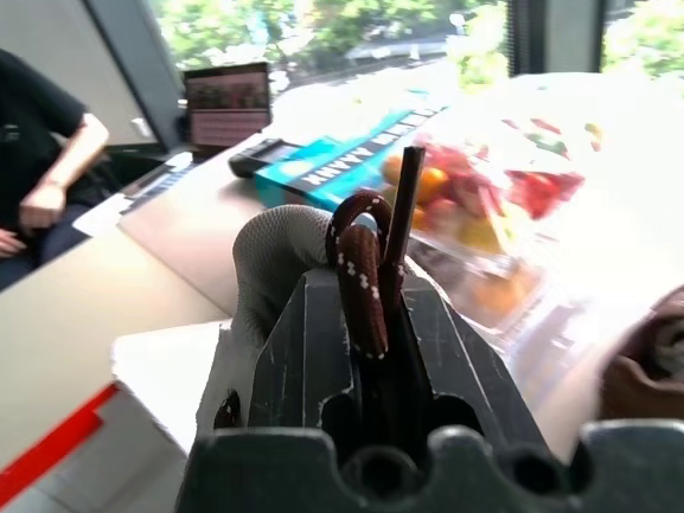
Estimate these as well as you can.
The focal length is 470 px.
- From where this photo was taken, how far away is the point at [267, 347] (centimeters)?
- 6.9 centimeters from the camera.
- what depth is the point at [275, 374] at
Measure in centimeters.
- Approximately 6.4 centimeters.
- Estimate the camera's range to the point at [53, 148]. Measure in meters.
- Depth: 1.196 meters.
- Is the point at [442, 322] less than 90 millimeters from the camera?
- Yes
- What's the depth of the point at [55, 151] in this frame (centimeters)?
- Around 119.8 centimeters.
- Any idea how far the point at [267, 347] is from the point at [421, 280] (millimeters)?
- They're about 31 millimeters apart.
